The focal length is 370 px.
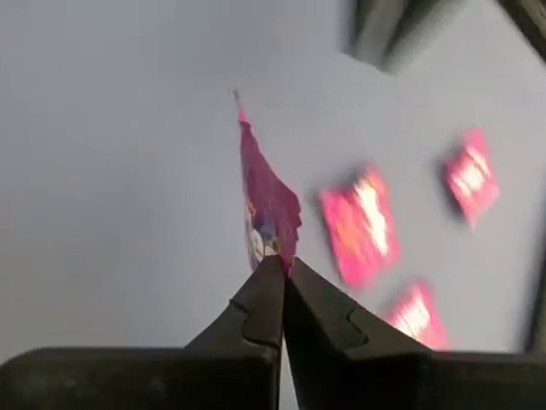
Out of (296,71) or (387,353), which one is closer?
(387,353)

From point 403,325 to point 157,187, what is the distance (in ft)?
0.803

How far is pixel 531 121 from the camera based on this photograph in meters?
0.452

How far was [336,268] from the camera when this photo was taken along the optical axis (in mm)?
293

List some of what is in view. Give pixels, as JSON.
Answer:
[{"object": "magenta-purple packet", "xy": [269, 205]}]

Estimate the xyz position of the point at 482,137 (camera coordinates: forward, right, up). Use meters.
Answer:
(0.400, 0.222, 0.072)

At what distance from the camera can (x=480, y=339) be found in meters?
0.401

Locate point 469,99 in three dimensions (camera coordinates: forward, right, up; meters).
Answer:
(0.388, 0.201, 0.108)

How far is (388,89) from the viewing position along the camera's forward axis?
1.067 feet

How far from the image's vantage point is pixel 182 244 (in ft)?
0.743

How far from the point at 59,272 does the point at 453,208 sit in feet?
1.141

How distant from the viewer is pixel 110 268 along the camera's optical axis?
0.668ft

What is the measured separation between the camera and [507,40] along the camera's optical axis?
42.5cm

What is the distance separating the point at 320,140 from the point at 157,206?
0.135 meters

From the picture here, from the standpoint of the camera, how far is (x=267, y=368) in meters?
0.035

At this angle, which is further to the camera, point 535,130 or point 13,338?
point 535,130

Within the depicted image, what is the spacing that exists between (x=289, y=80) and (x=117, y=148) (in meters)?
0.133

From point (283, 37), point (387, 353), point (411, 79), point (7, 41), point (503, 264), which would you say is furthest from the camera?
point (503, 264)
